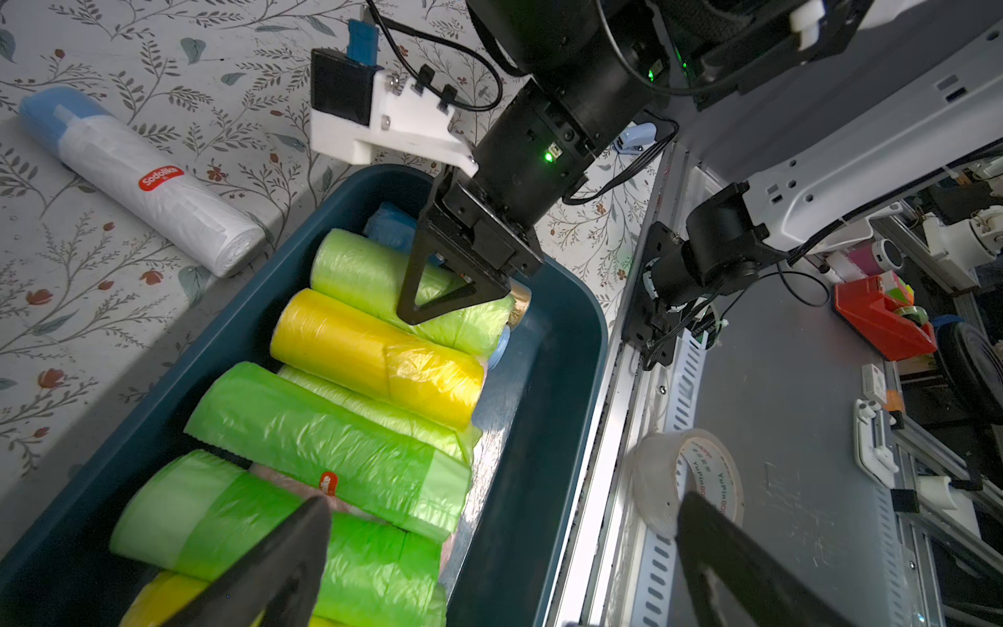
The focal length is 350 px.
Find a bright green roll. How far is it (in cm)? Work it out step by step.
Pixel: (255, 414)
Endpoints: (206, 393), (464, 505)
Size in pixels = sqrt((464 - 206)^2 + (505 - 393)^2) = 281 px
Real size: about 14.5 cm
Depth = focal length * real size / size in pixels = 350 * 14.5 / 281 = 18.1 cm
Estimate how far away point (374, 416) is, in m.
0.222
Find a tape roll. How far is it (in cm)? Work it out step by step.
Pixel: (663, 451)
Endpoints: (632, 491), (737, 471)
Size in pixels = sqrt((737 - 632)^2 + (491 - 471)^2) = 107 px
Real size: about 10.7 cm
Depth = focal length * real size / size in pixels = 350 * 10.7 / 107 = 35.0 cm
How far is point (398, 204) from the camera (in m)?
0.305
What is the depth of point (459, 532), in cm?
27.4
